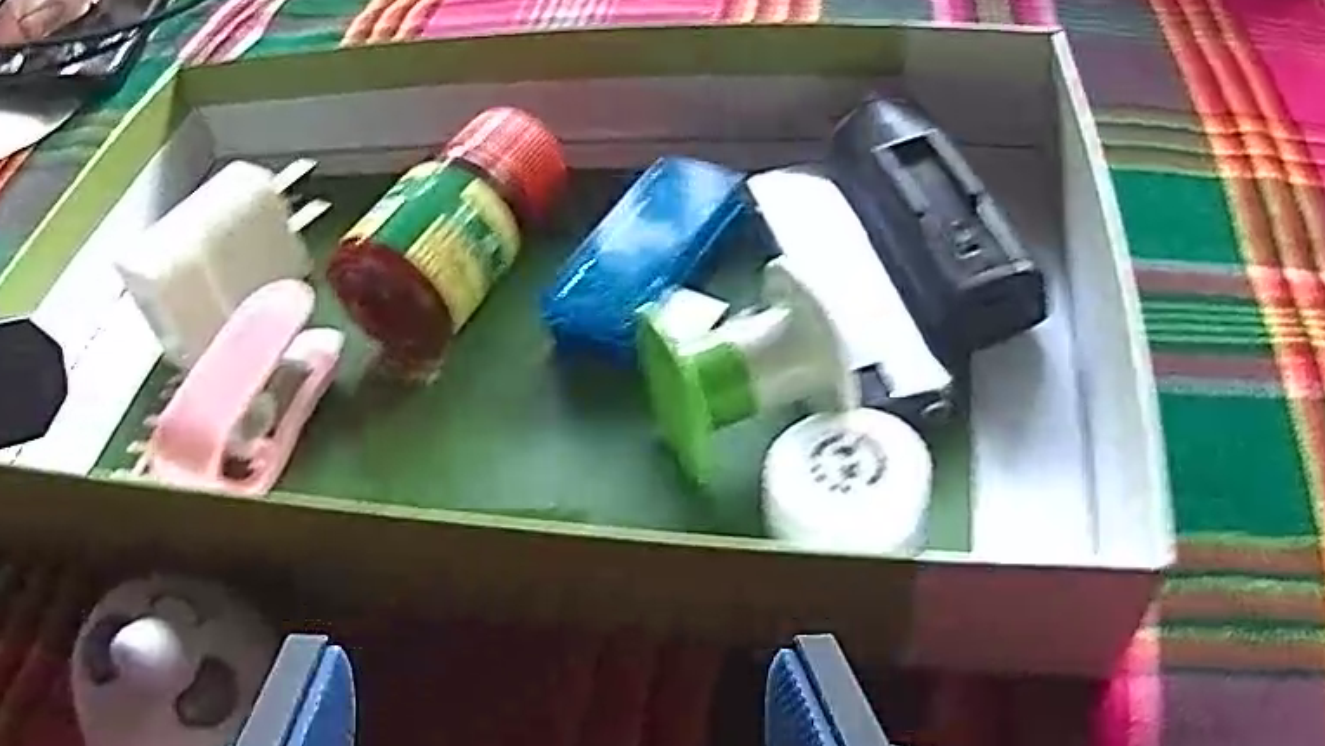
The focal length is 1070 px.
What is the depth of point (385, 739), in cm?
17.4
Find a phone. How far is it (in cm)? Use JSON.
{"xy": [59, 33], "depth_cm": 37.6}
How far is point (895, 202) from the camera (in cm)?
21.0
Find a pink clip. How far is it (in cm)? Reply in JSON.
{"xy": [233, 417], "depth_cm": 19.9}
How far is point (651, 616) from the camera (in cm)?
16.9
